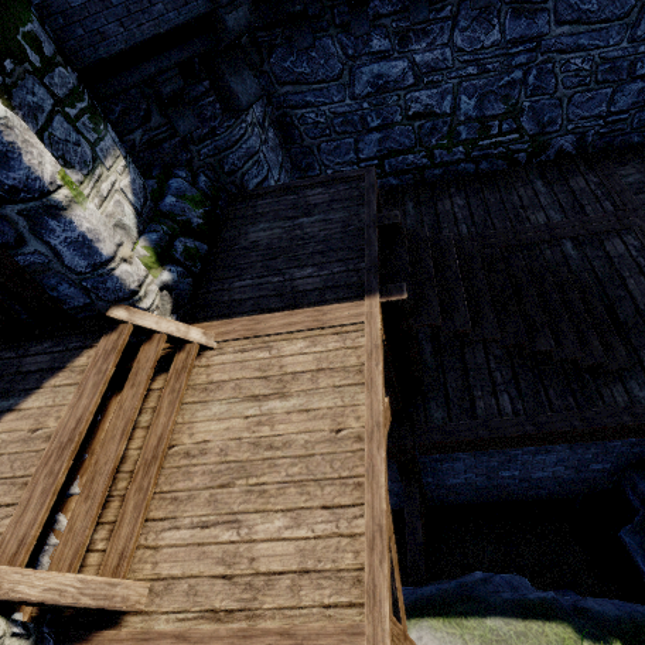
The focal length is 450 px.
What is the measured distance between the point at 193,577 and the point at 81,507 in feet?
3.61

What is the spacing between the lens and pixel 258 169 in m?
7.90

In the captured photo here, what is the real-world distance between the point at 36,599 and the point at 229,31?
20.5 ft

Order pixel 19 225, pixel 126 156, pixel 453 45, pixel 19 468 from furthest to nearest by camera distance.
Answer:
pixel 453 45 > pixel 126 156 > pixel 19 225 > pixel 19 468

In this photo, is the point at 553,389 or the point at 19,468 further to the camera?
the point at 553,389

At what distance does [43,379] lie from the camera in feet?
15.7

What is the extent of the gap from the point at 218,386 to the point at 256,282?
5.08ft

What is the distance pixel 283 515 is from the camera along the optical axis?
146 inches

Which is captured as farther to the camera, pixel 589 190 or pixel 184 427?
pixel 589 190

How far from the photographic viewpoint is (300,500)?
12.3 feet

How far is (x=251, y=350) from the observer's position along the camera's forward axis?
16.5 feet

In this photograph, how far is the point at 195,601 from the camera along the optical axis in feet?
11.4

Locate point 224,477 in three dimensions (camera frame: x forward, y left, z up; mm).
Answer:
(4092, 843, -1360)

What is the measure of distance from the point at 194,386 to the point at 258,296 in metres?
1.34

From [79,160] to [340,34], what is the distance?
5.32m

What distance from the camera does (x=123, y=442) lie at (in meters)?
4.24

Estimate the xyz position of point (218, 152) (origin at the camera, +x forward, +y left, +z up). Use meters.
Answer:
(7.17, 1.58, 2.65)

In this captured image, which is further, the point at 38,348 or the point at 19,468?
the point at 38,348

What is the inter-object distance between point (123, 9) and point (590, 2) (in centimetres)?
718

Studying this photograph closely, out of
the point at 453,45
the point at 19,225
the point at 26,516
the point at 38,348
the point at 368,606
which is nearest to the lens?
the point at 368,606

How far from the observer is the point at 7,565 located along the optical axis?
347 centimetres

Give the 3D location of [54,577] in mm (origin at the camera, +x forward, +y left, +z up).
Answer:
(3466, 1904, -1833)

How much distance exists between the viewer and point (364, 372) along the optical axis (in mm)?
4412
